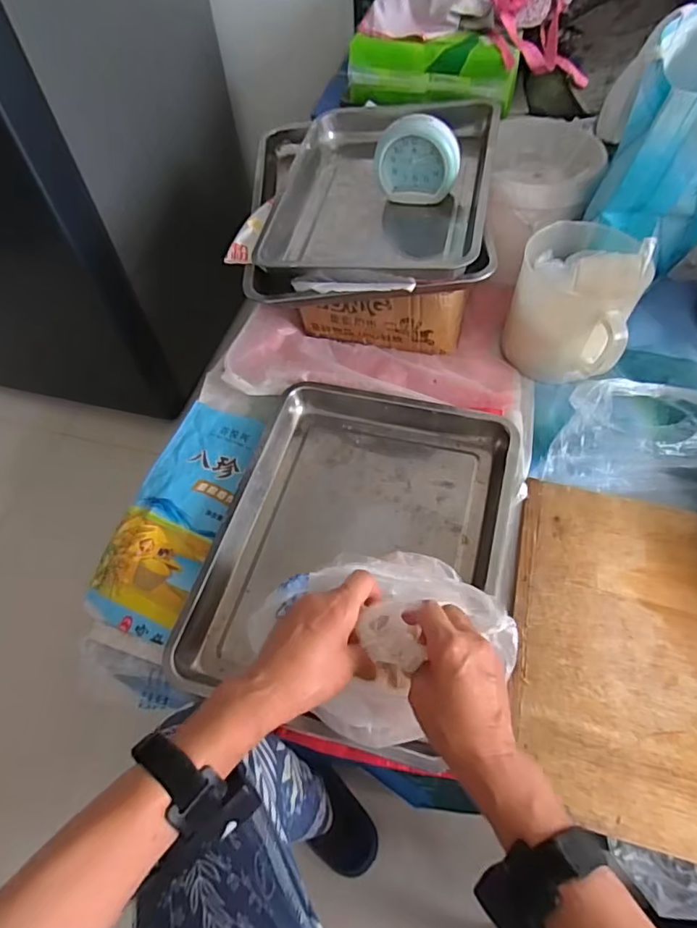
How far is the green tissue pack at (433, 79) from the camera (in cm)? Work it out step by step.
Opposite edges: (347, 63), (517, 76)
True size ≈ 27.7 cm
Size in pixels = sqrt((517 - 347)^2 + (76 - 63)^2) = 170 px
Focal length ≈ 530 px
Distance = focal length * true size / size in pixels = 530 * 27.7 / 170 = 86.4 cm
